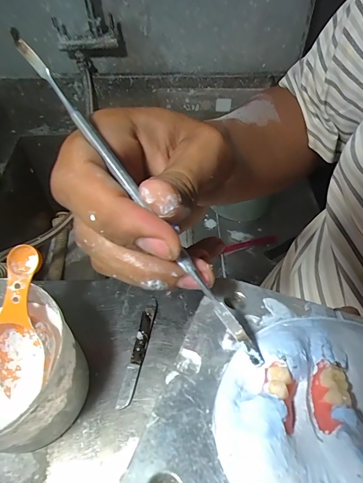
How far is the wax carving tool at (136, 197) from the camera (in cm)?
13.3
